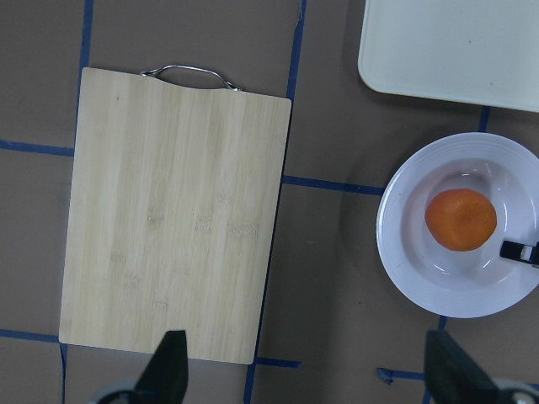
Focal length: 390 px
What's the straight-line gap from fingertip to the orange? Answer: 334 mm.
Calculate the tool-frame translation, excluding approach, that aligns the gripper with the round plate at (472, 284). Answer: Right: 244 mm, down: 81 mm.
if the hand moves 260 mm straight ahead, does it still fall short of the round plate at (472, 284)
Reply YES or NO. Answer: YES.
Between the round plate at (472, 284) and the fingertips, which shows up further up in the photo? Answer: The round plate at (472, 284).
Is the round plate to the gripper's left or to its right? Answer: Right.
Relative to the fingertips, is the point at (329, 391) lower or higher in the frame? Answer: Lower.
